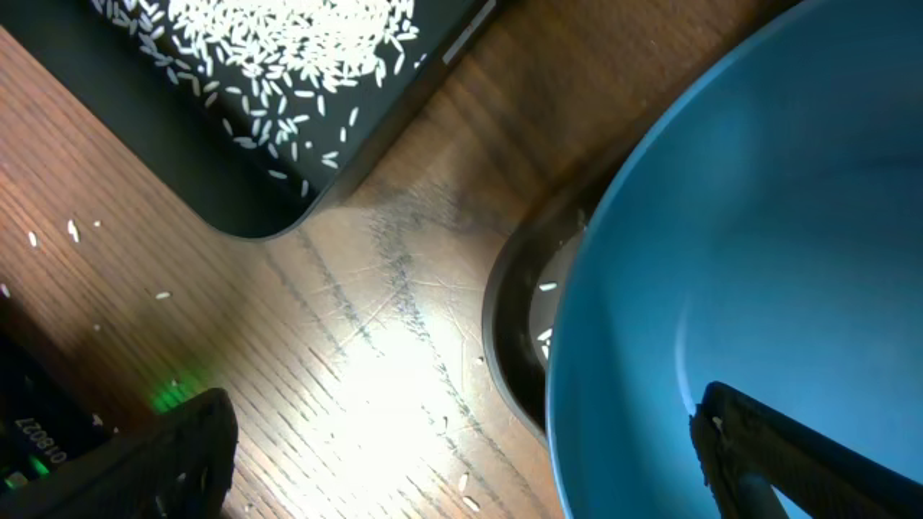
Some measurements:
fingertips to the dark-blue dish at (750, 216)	11.4 cm
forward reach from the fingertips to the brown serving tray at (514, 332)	6.4 cm
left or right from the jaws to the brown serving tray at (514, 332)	right
